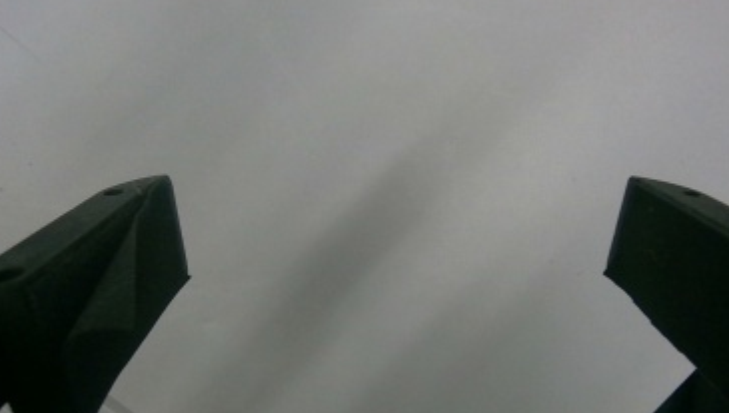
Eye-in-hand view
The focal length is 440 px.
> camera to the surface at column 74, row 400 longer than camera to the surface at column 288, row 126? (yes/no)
no
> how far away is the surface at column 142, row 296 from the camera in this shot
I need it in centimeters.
7.7
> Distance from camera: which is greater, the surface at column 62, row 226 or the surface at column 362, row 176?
surface at column 362, row 176
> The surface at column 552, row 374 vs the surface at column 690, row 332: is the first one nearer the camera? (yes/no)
no
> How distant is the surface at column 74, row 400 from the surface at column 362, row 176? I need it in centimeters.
12.0
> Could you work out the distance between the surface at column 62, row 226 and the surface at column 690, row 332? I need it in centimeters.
10.5
